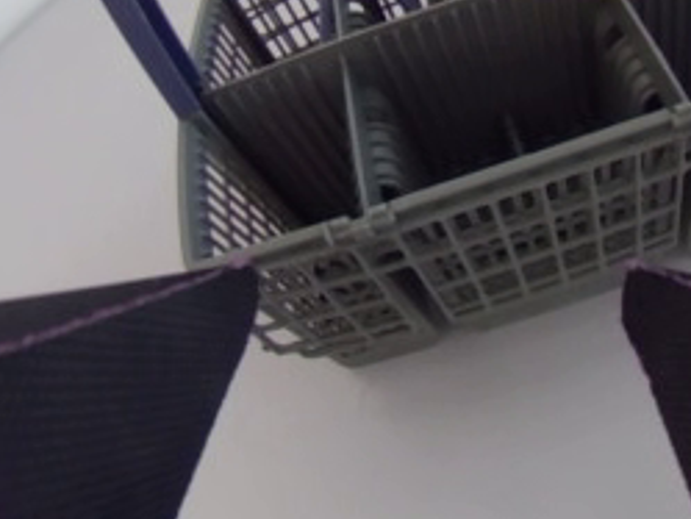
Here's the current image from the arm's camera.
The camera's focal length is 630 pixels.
closer to viewer the spot at (609, 76) vs the basket located at (523, 112): the spot at (609, 76)
the spot at (234, 315) camera depth: 11.0cm
the spot at (592, 87) z distance from camera: 23.4cm
